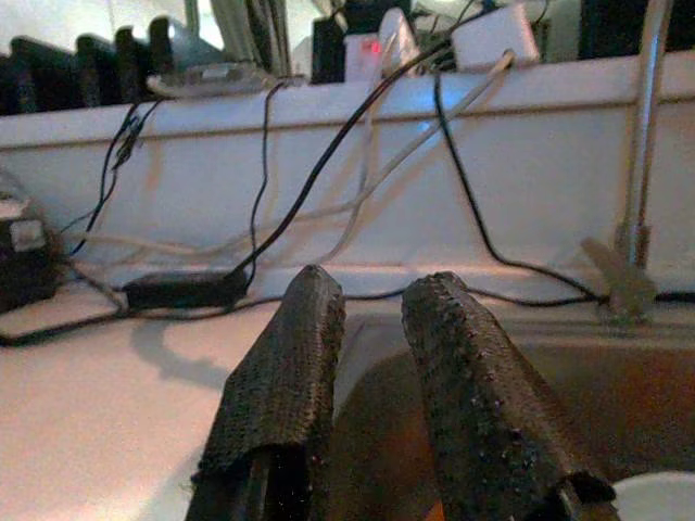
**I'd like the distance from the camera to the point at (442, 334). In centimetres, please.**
7.9 centimetres.

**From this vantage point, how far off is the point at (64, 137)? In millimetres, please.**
Roughly 557 millimetres from the viewpoint.

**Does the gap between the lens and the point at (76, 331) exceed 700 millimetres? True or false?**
False

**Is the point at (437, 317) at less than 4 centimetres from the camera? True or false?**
False

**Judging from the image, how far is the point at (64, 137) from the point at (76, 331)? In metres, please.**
About 0.272 metres apart.

